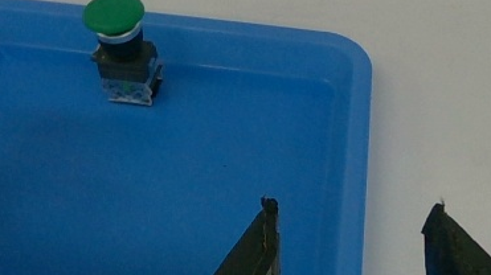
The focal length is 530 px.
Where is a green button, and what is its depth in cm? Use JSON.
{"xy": [115, 12], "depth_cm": 33.5}
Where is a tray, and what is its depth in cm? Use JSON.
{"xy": [98, 213], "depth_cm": 32.5}
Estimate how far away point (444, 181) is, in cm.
35.3
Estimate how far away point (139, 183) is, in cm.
34.0
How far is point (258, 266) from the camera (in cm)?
8.1
